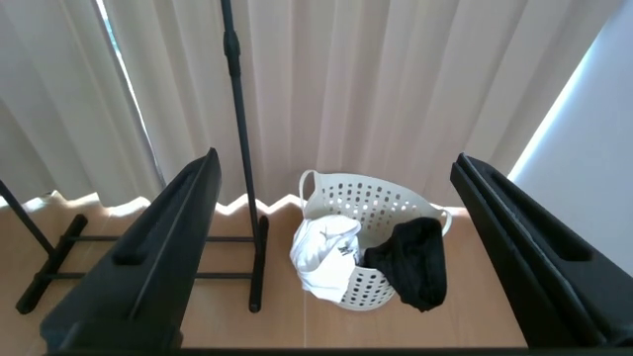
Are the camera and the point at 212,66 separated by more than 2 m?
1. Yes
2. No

2

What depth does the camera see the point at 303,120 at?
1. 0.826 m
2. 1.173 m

2

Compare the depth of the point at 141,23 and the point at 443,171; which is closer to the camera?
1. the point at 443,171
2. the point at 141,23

2

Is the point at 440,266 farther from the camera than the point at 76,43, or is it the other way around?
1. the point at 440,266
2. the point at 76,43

2

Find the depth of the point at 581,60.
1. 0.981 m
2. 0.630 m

1

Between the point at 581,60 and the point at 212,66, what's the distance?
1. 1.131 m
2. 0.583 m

1

